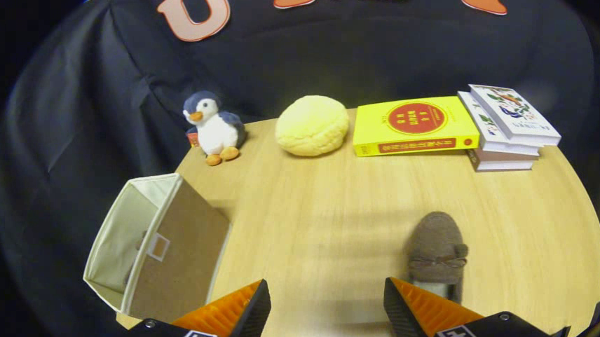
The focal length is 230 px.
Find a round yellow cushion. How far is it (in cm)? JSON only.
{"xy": [312, 125], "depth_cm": 45.5}
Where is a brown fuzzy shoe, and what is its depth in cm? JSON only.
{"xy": [437, 253], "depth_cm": 24.5}
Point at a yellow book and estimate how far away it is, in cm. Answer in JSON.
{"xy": [413, 125], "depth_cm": 45.1}
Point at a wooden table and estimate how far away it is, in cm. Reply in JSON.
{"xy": [319, 225], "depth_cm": 40.6}
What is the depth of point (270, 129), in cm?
66.2
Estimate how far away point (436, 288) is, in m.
0.225
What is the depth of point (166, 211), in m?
0.281
